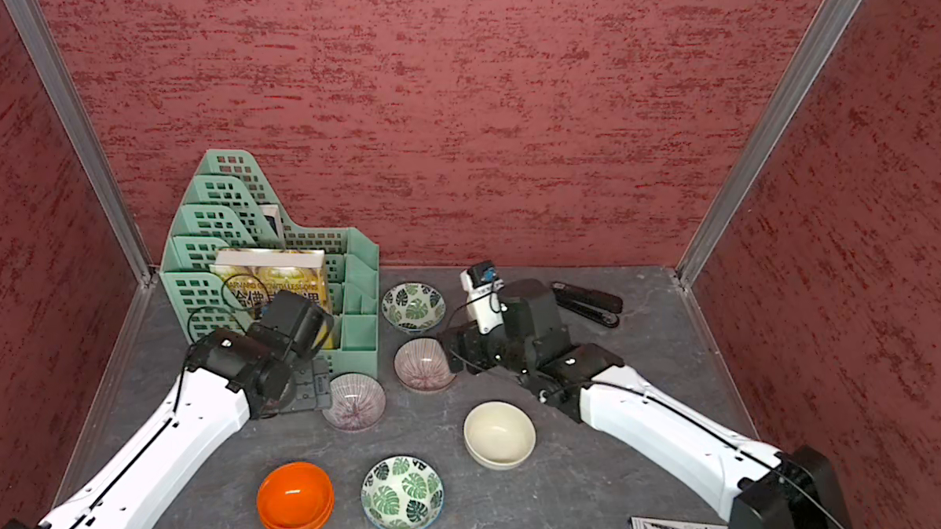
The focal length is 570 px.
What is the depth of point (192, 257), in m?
0.925
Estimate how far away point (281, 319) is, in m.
0.616
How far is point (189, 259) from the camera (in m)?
0.926
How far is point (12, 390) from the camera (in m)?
0.840
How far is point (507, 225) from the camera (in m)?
1.188
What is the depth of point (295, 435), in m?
0.984
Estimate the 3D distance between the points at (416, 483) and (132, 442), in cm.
52.3
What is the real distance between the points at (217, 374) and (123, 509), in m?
0.137
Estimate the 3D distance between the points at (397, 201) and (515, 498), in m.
0.600
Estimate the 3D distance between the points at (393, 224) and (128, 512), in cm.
85.3
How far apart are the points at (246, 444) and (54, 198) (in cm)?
52.1
